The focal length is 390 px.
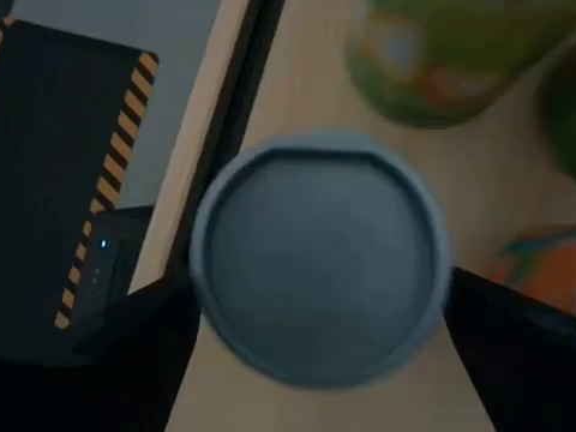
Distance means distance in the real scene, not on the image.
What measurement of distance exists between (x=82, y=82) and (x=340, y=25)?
120.2 centimetres

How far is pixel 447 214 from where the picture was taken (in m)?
0.145

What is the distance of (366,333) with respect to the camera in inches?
3.73

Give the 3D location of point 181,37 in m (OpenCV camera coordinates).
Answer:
(-0.309, -0.519, 1.138)

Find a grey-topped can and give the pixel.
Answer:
[318,259]

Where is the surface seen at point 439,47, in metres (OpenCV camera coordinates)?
(0.039, -0.044, 0.100)

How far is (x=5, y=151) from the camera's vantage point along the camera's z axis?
113.0 cm

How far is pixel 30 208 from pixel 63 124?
0.839 feet

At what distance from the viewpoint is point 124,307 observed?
7.7 cm

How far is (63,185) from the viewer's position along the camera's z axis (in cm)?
110.2

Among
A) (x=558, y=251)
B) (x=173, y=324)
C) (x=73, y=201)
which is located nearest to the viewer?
(x=173, y=324)

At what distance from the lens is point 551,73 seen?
0.144 m

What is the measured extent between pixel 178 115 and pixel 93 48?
33.5 cm

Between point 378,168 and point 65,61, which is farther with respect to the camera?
point 65,61

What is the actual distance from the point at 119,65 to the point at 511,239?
1229 millimetres

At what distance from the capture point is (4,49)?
3.838ft

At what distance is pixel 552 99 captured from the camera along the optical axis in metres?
0.140

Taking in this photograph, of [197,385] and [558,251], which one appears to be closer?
[558,251]
